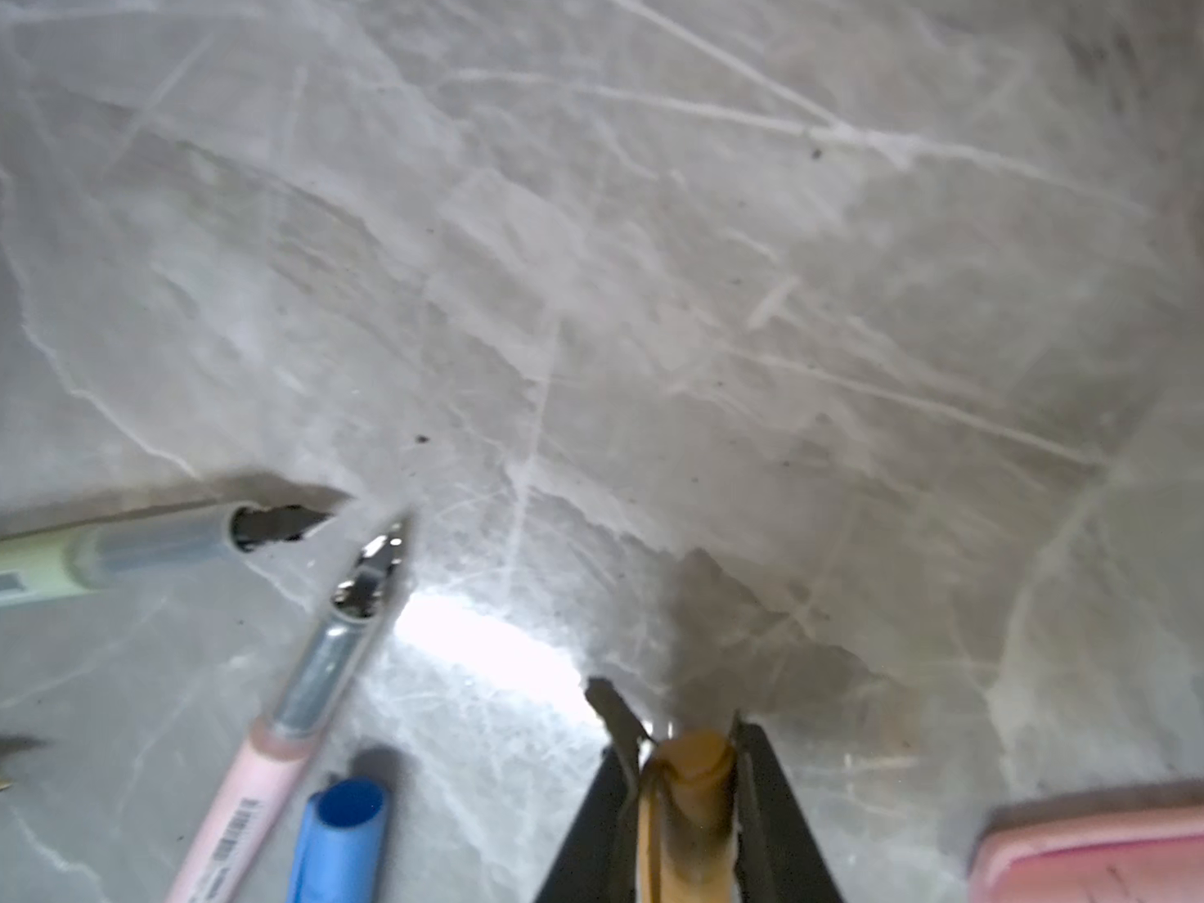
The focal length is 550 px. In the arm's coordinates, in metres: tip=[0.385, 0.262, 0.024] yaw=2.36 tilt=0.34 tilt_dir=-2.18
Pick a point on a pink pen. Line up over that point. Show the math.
Pink pen: at (284, 737)
Going straight down, the gripper lands at: (677, 758)
Gap right in the image ≈ -0.074 m
Gap up in the image ≈ -0.003 m
Image right, in the arm's axes = (cos(yaw), sin(yaw)) = (cos(2.36), sin(2.36)) = (-0.710, 0.704)
Image up, in the arm's axes = (-sin(yaw), cos(yaw)) = (-0.704, -0.710)
Move = gap right × image right + gap up × image up = -0.074 × (-0.710, 0.704) + (-0.003) × (-0.704, -0.710) = (0.055, -0.050) m
Target = tip + move = (0.385, 0.262) + (0.055, -0.050) = (0.440, 0.212) m
Distance to move = √(0.055² + (-0.050)²) = 0.074 m
Lined up before the move (within 0.02 m)? 0.074 ≥ 0.02, so no
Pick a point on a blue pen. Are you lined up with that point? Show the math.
Blue pen: at (343, 815)
Going straight down, the gripper lands at: (677, 758)
Gap right in the image ≈ -0.065 m
Gap up in the image ≈ -0.018 m
Image right, in the arm's axes = (cos(yaw), sin(yaw)) = (cos(2.36), sin(2.36)) = (-0.710, 0.704)
Image up, in the arm's axes = (-sin(yaw), cos(yaw)) = (-0.704, -0.710)
Move = gap right × image right + gap up × image up = -0.065 × (-0.710, 0.704) + (-0.018) × (-0.704, -0.710) = (0.059, -0.033) m
Target = tip + move = (0.385, 0.262) + (0.059, -0.033) = (0.444, 0.229) m
Distance to move = √(0.059² + (-0.033)²) = 0.068 m
Lined up (within 0.02 m)? 0.068 ≥ 0.02, so no
